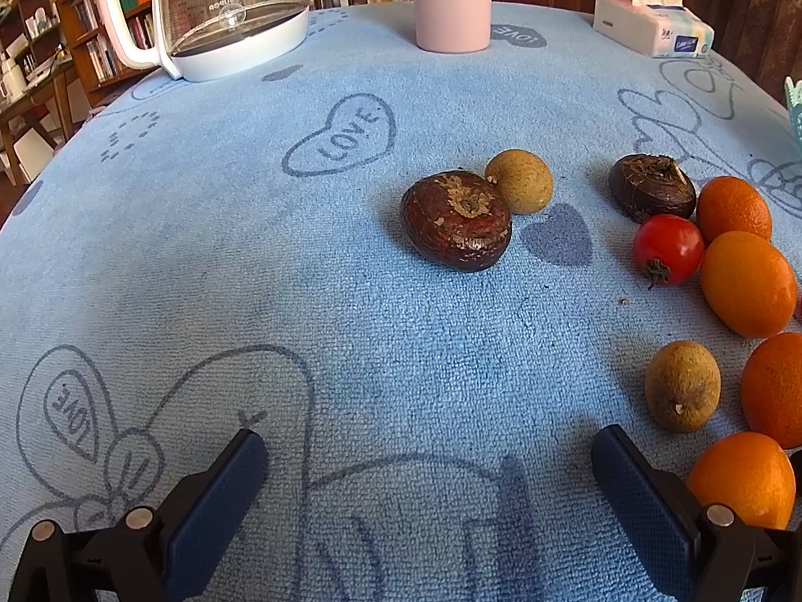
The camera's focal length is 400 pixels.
Pushing the tissue box @ (652, 29) to the dark brown fruit @ (456, 217) moves it, in depth from the camera, closer
Horizontal move in the image needed to bring the tissue box @ (652, 29) to the dark brown fruit @ (456, 217): left.
Sliding the tissue box @ (652, 29) over to the dark brown fruit @ (456, 217) would move it in the image in this vertical direction: down.
